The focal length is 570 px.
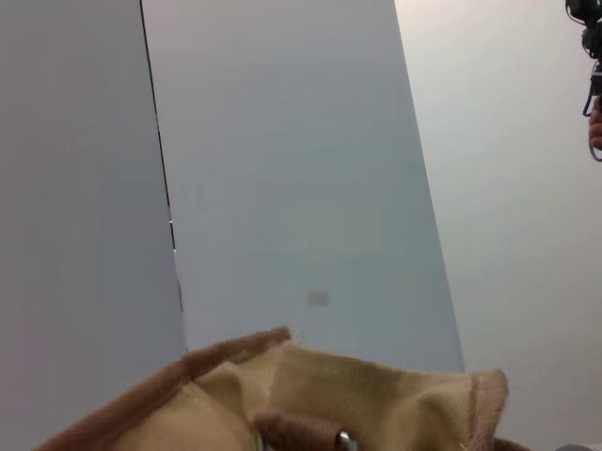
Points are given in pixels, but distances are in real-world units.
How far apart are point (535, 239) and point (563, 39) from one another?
370 mm

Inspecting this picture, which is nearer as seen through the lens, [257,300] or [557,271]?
[257,300]

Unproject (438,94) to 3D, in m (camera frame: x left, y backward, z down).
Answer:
(-0.302, -1.210, -0.281)

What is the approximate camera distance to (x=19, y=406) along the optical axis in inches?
20.66

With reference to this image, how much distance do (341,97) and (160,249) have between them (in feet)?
1.25

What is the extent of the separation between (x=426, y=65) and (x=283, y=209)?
574 millimetres

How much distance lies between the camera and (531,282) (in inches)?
42.05

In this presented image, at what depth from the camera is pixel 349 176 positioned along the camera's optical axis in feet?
2.98

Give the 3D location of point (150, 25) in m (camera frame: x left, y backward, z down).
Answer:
(0.211, -0.847, -0.297)

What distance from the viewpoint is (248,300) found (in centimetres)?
82.7

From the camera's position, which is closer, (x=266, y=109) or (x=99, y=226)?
(x=99, y=226)

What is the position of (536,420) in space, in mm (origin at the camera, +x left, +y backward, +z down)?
(-439, -1051, 350)

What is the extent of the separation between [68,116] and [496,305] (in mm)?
830

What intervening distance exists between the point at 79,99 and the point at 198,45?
0.23m

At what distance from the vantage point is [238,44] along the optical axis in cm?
88.4

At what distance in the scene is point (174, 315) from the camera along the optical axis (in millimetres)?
789

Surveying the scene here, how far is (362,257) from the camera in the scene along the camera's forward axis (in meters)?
0.89

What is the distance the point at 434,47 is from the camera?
122.6 centimetres

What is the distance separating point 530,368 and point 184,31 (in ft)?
2.75

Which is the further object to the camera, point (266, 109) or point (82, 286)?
point (266, 109)

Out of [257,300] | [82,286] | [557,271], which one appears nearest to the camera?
[82,286]

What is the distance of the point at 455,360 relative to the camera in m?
0.92

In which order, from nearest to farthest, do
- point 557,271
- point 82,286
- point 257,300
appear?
point 82,286, point 257,300, point 557,271
